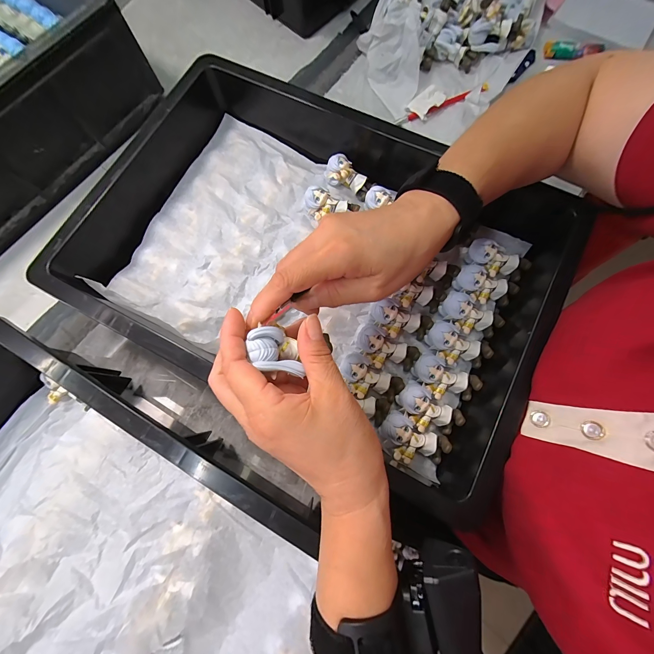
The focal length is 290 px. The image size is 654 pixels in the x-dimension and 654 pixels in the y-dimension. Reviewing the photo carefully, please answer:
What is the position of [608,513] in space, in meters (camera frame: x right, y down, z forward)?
(0.160, 0.106, 0.166)

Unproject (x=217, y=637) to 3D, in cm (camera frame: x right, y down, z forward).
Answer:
(-9.9, 27.9, 26.3)

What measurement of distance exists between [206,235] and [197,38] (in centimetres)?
34.6

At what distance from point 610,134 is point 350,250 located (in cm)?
22.3

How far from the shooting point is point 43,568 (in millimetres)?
259

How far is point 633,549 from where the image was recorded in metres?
0.151

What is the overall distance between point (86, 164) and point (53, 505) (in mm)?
411

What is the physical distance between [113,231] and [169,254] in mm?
57

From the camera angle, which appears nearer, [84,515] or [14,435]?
[84,515]

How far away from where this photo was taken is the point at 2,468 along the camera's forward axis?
295 mm

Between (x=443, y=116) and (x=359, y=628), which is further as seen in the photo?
(x=443, y=116)

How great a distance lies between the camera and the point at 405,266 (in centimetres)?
19.3

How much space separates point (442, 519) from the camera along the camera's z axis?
0.696 feet

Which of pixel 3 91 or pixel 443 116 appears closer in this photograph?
pixel 3 91

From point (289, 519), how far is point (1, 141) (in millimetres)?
494

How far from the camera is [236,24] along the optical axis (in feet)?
1.417

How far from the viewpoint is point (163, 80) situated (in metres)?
0.433

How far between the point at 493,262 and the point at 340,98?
0.328 metres

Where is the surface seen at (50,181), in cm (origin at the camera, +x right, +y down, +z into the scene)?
(-35.8, -18.9, 37.9)

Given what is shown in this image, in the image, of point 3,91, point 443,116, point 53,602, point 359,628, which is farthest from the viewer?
point 443,116

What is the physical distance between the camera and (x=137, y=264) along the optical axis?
33.3 cm

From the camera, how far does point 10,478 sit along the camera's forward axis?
284 mm

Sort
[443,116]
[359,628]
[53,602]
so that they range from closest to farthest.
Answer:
1. [359,628]
2. [53,602]
3. [443,116]
